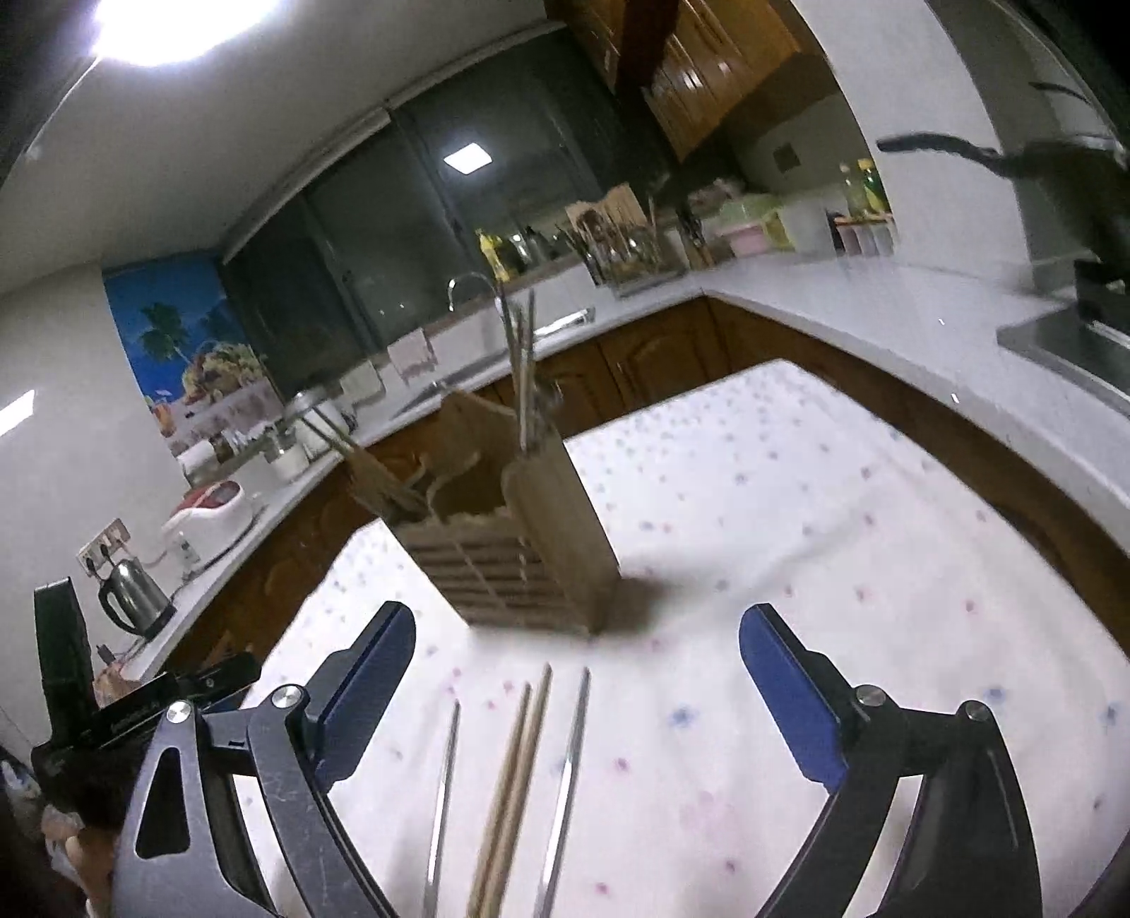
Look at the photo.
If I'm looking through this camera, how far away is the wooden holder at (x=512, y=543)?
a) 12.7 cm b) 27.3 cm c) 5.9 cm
b
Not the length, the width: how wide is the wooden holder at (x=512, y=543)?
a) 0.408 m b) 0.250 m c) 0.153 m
c
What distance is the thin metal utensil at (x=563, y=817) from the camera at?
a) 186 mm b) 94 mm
a
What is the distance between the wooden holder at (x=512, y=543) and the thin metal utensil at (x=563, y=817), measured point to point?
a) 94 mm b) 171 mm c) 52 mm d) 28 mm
b
